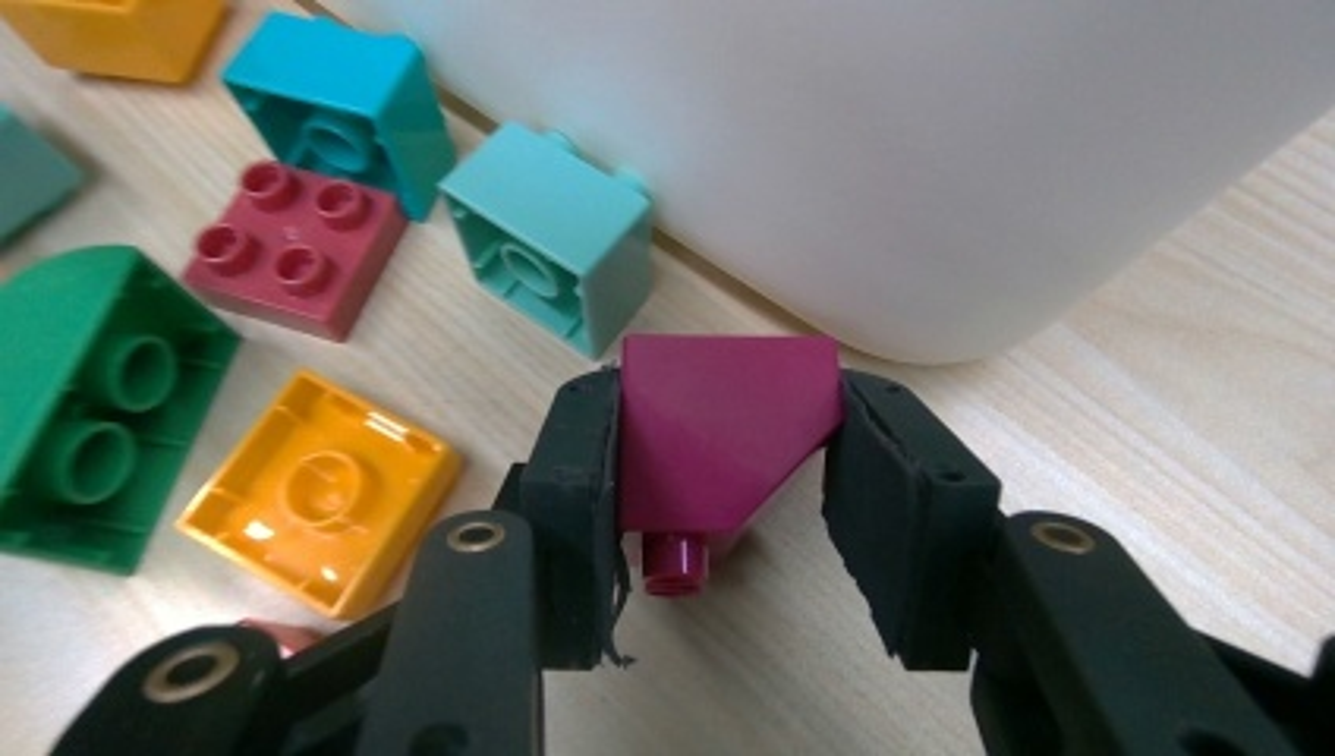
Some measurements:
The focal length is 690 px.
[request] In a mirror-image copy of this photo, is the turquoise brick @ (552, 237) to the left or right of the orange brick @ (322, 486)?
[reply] left
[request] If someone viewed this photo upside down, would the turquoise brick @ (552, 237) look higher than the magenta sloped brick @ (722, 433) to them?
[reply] no
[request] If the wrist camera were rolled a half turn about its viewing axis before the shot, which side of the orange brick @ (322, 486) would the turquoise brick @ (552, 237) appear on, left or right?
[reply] left
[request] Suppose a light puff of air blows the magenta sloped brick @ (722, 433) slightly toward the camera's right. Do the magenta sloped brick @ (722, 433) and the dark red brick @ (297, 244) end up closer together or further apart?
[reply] further apart
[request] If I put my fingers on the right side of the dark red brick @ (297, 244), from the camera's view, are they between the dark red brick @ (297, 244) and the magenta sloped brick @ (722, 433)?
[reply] yes
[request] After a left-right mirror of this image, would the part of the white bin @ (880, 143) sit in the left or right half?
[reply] left
